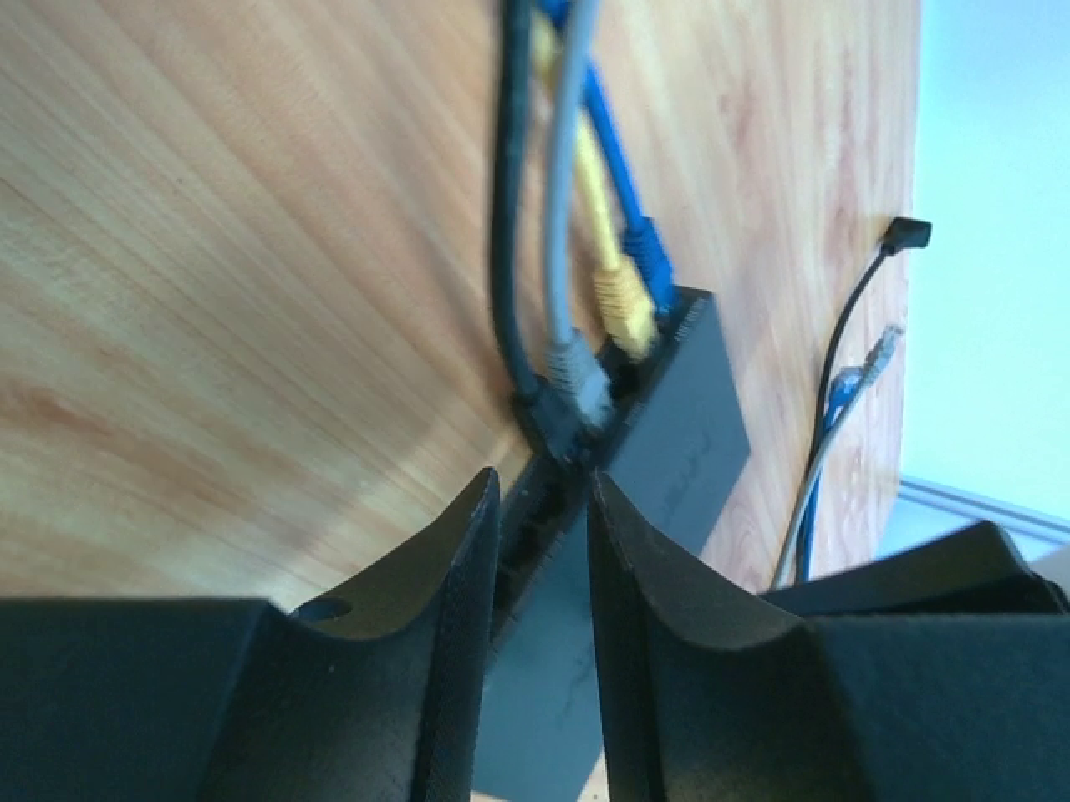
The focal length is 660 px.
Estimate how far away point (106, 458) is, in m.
0.102
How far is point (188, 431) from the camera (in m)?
0.112
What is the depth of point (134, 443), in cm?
10.5
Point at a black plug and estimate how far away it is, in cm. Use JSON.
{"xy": [908, 233], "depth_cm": 46.2}
